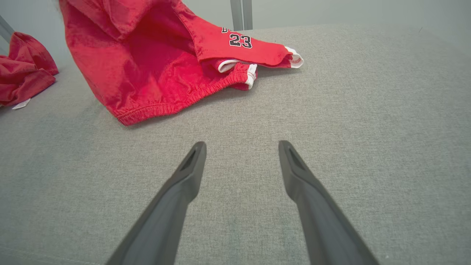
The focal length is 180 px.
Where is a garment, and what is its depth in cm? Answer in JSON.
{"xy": [157, 59], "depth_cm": 28.0}
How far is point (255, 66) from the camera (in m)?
0.252
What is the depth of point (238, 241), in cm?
17.0
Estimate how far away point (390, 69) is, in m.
0.271
